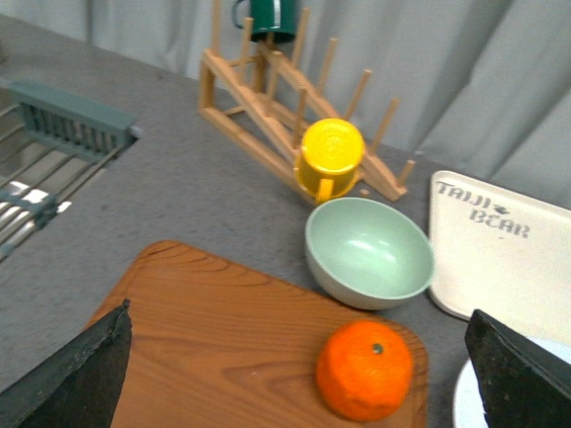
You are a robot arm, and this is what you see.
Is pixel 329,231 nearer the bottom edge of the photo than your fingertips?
no
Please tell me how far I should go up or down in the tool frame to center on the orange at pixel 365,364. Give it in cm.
down 15.3 cm
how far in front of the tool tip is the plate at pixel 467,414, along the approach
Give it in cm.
14.0 cm
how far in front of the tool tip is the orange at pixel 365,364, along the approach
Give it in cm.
13.3 cm
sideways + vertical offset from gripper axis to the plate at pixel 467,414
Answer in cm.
right 16.3 cm / down 21.8 cm
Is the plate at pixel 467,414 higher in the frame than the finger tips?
no
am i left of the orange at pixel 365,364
yes
